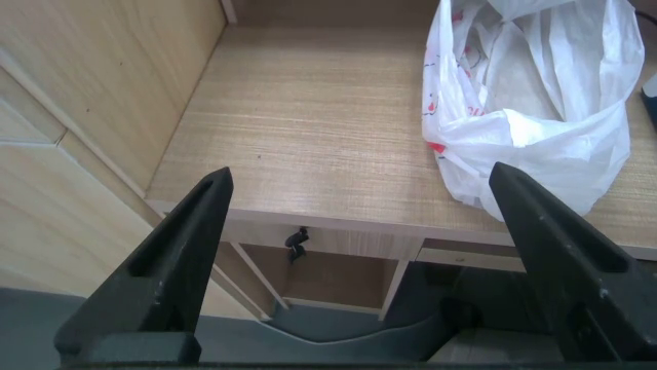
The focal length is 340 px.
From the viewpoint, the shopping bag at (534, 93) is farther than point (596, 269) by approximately 31.0 cm.
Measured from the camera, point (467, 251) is 38.7 cm away.
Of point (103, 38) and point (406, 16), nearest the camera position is point (103, 38).
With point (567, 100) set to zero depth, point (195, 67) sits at 8.0 cm.
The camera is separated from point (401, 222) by 31.6 cm.
